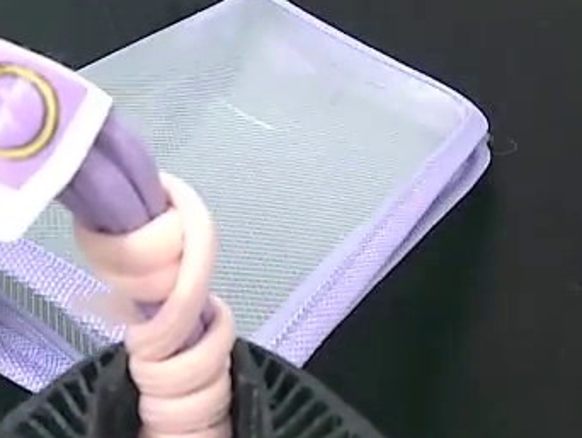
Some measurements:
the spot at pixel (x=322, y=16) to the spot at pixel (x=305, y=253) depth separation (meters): 0.074
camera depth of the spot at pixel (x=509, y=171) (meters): 0.316
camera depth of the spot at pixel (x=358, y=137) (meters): 0.322
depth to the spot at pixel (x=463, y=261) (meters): 0.291
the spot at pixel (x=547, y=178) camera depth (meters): 0.317
